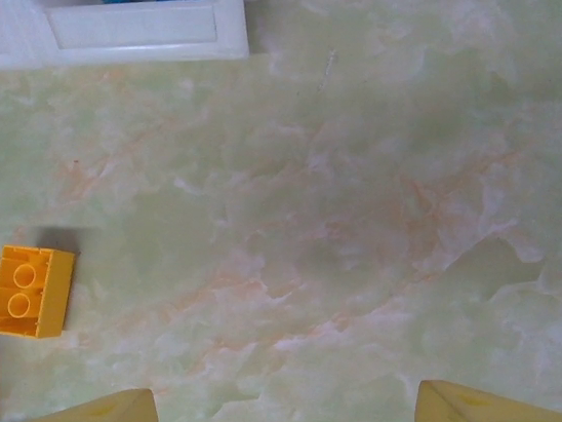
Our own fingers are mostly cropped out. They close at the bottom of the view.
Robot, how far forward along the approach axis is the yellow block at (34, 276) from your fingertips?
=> 11.9 cm.
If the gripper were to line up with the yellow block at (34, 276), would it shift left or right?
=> Left.
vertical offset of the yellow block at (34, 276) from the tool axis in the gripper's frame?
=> 3.2 cm down.
